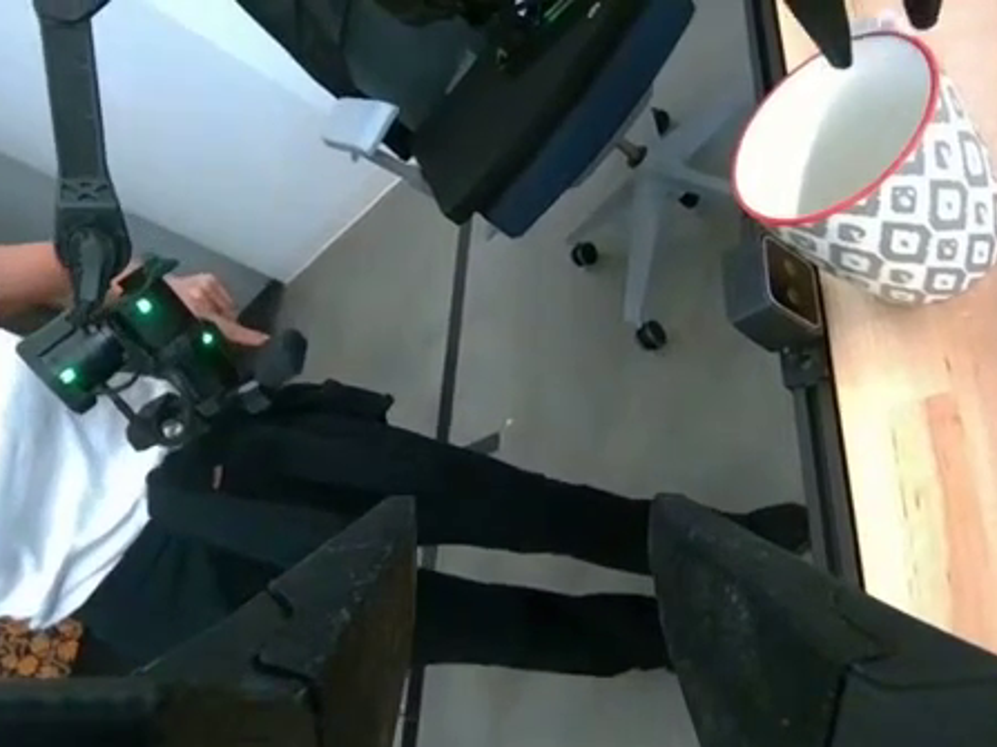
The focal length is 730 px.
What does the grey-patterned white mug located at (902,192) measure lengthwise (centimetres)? 12.1 cm
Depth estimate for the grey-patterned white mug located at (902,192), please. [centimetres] 26.9 cm
